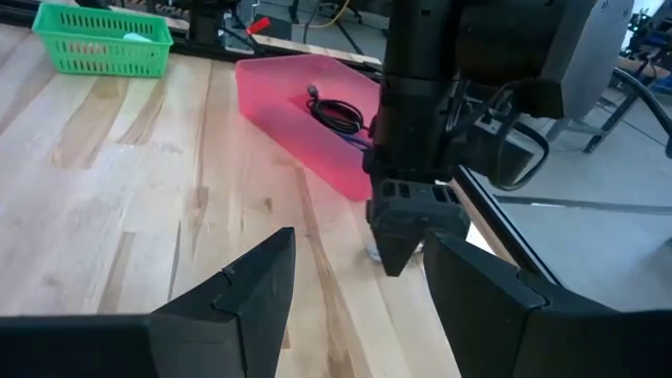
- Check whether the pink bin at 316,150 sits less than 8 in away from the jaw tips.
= no
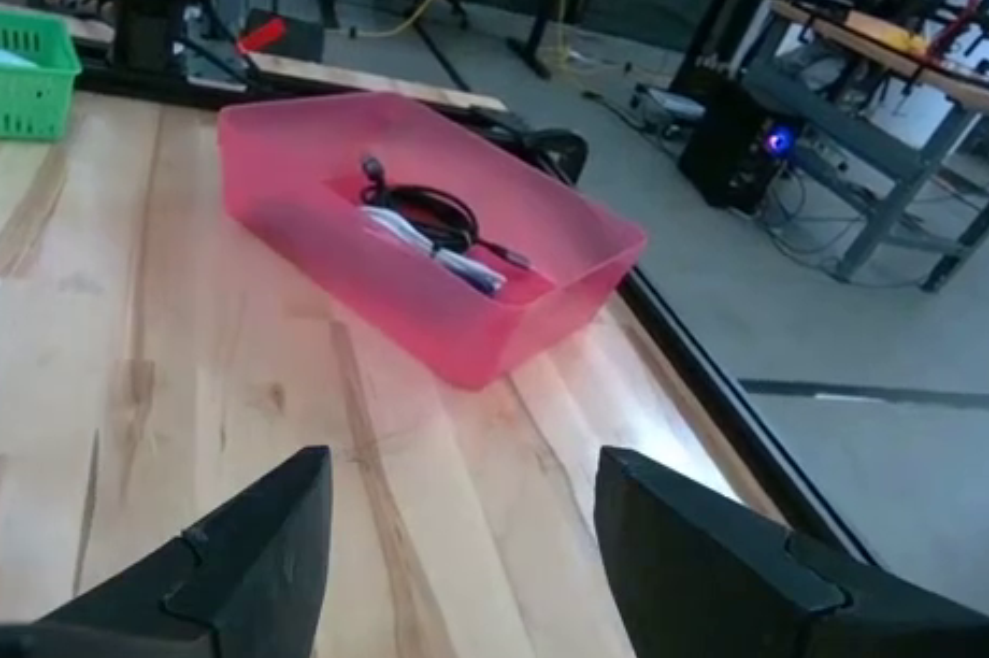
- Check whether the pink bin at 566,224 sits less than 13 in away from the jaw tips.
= no
